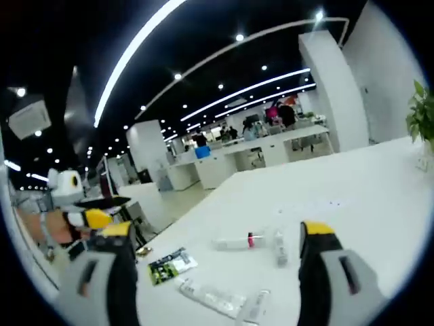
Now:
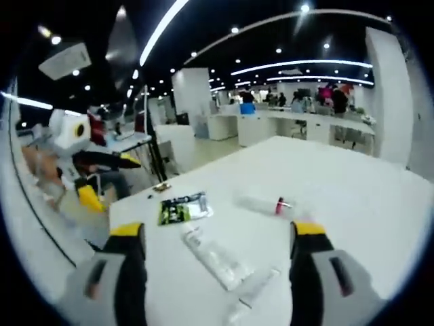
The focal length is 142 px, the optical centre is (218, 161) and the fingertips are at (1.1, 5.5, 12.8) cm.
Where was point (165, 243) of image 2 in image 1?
[163, 298]
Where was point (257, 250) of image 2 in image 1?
[244, 281]
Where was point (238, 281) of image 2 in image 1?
[237, 308]
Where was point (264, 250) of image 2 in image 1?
[250, 279]
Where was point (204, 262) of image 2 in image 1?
[203, 303]
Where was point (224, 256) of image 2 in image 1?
[219, 294]
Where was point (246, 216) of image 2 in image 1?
[226, 257]
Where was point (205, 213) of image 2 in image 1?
[190, 264]
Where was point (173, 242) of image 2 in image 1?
[170, 296]
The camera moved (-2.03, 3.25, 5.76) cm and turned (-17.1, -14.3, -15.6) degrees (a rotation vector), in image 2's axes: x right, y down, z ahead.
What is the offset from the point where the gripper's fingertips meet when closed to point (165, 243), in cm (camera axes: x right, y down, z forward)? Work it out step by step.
In image 1: (163, 298)
Lens distortion: too large to triangulate
Depth by eye ≈ 28.1 cm
Right of the camera ≈ -12.4 cm
Down from the camera ≈ 19.5 cm
From the fingertips = (right, down, depth) − fingertips = (-12.4, 19.5, 28.1) − (1.1, 5.5, 12.8) = (-13.5, 14.0, 15.3) cm
Between the fingers? no
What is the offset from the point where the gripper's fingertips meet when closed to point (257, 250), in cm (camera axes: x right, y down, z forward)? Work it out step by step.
In image 1: (244, 281)
Lens distortion: too large to triangulate
Depth by eye ≈ 24.3 cm
Right of the camera ≈ 8.1 cm
Down from the camera ≈ 18.5 cm
From the fingertips = (right, down, depth) − fingertips = (8.1, 18.5, 24.3) − (1.1, 5.5, 12.8) = (7.0, 13.0, 11.5) cm
Between the fingers? no
